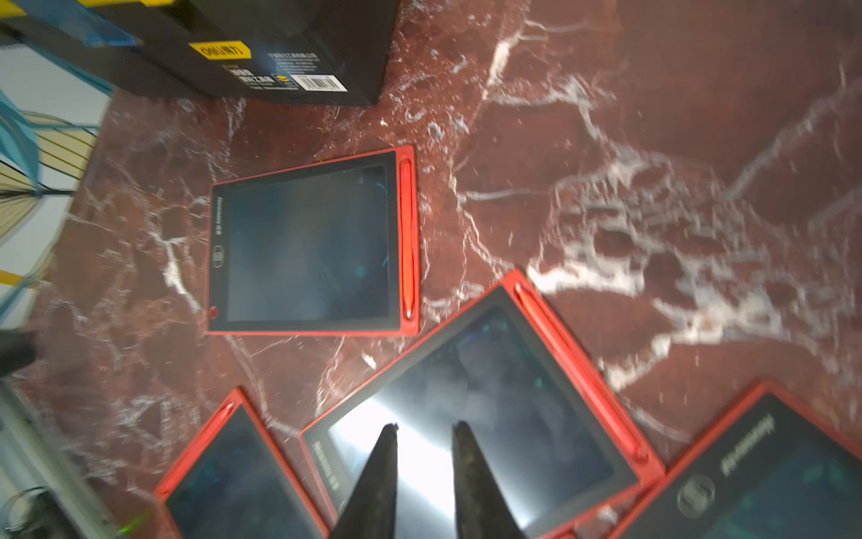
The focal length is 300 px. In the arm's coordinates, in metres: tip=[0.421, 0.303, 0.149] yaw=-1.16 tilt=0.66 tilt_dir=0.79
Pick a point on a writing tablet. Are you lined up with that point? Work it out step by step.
Writing tablet: at (767, 479)
Going straight down, the gripper lands at: (475, 368)
Error right in the image ≈ 0.159 m
Error up in the image ≈ -0.046 m
Image right, in the arm's axes = (cos(yaw), sin(yaw)) = (cos(-1.16), sin(-1.16)) = (0.399, -0.917)
Image up, in the arm's axes = (-sin(yaw), cos(yaw)) = (0.917, 0.399)
Move = error right × image right + error up × image up = 0.159 × (0.399, -0.917) + (-0.046) × (0.917, 0.399) = (0.021, -0.164) m
Target = tip + move = (0.421, 0.303) + (0.021, -0.164) = (0.442, 0.139) m
Length of the move = √(0.021² + (-0.164)²) = 0.165 m
Lined up (within 0.02 m)? 0.165 ≥ 0.02, so no
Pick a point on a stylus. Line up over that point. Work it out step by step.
Stylus: at (405, 173)
Going straight down, the gripper lands at: (475, 368)
Error right in the image ≈ -0.053 m
Error up in the image ≈ 0.142 m
Image right, in the arm's axes = (cos(yaw), sin(yaw)) = (cos(-1.16), sin(-1.16)) = (0.399, -0.917)
Image up, in the arm's axes = (-sin(yaw), cos(yaw)) = (0.917, 0.399)
Move = error right × image right + error up × image up = -0.053 × (0.399, -0.917) + 0.142 × (0.917, 0.399) = (0.109, 0.105) m
Target = tip + move = (0.421, 0.303) + (0.109, 0.105) = (0.530, 0.408) m
Length of the move = √(0.109² + 0.105²) = 0.151 m
Lined up to begin with (within 0.02 m)? 0.151 ≥ 0.02, so no
